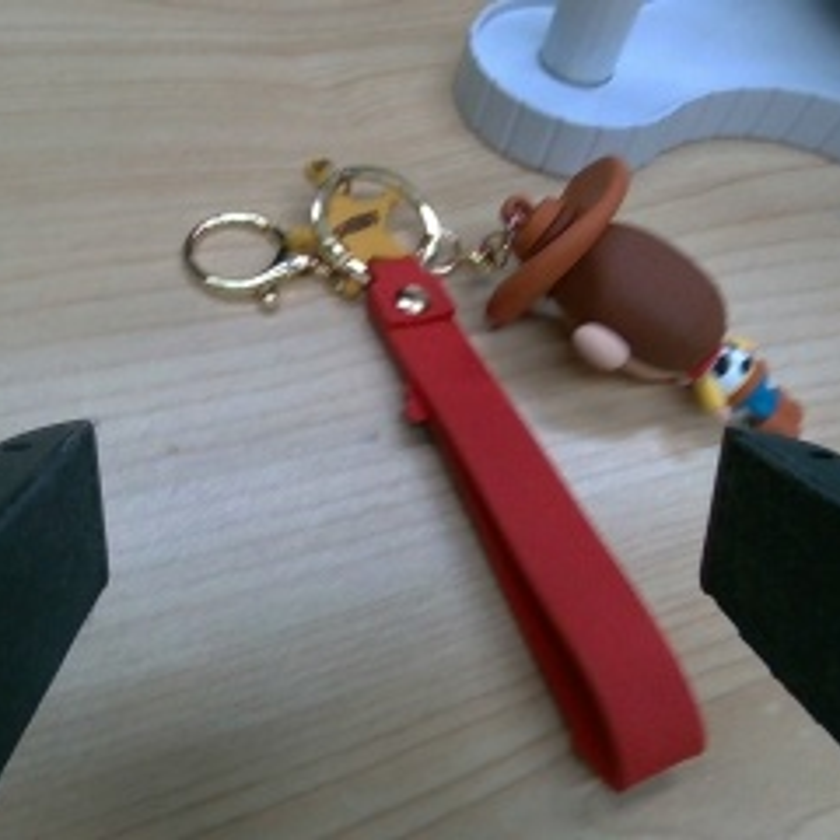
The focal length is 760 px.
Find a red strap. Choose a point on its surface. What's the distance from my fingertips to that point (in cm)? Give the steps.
Where the fingertips would meet: pixel (397, 471), depth ≈ 11.4 cm
Red strap: pixel (617, 687), depth ≈ 11.8 cm
Forward = object depth - fingertip depth = 11.8 - 11.4 = 0.4 cm
Right of the fingertips ≈ 3.5 cm
Down from the fingertips ≈ 3.4 cm
Distance = sqrt(forward^2 + right^2 + down^2) = sqrt(0.4^2 + 3.5^2 + 3.4^2) = 4.9 cm
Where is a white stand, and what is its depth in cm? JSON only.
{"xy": [778, 71], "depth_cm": 20.6}
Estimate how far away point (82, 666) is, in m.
0.123
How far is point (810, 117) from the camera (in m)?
0.206
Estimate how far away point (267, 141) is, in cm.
19.0
